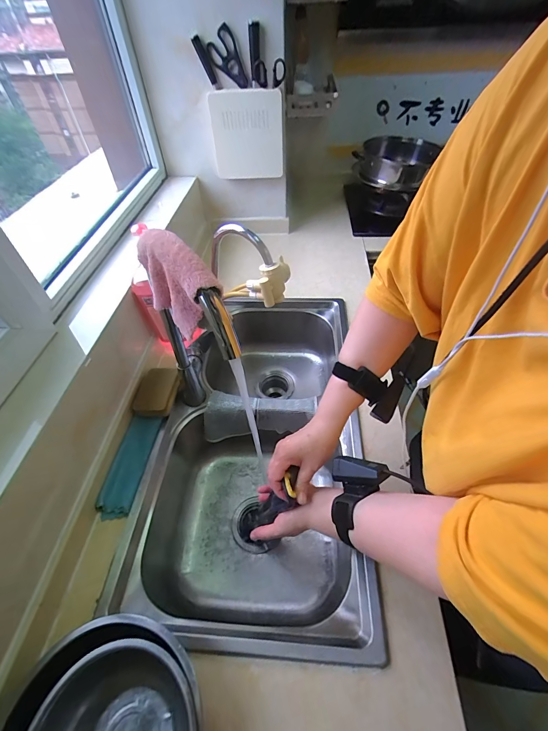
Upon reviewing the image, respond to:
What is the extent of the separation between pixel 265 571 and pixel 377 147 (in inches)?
52.04

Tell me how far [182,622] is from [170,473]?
30.9cm

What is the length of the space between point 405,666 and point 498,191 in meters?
0.545

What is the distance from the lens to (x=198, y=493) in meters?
0.730

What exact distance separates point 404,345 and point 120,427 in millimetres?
520

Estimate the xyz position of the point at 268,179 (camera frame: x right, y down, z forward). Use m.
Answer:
(-0.016, -0.577, 1.001)

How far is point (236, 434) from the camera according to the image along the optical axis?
0.738 m

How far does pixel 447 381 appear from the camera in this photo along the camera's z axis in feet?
1.188

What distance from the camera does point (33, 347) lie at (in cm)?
51.1

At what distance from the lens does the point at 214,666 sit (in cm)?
41.0

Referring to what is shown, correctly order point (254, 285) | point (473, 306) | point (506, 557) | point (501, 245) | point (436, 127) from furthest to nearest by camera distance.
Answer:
point (436, 127) > point (254, 285) > point (473, 306) > point (501, 245) > point (506, 557)

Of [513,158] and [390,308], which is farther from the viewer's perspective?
[390,308]

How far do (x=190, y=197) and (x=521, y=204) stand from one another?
0.932 metres

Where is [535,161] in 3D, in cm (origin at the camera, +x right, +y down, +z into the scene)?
(17.9, -14.0, 22.1)

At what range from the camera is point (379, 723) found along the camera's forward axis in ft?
1.268

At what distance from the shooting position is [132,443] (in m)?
0.608

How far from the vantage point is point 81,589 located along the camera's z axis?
0.469m

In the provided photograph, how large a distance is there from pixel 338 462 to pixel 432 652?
0.266 m

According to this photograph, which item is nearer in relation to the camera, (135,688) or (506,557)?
(506,557)

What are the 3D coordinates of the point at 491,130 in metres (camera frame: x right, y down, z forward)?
(0.163, -0.176, 0.241)

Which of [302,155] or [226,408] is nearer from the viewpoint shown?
[226,408]

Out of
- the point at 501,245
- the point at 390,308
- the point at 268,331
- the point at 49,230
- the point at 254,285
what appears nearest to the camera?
the point at 501,245

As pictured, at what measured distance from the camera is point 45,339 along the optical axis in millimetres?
535
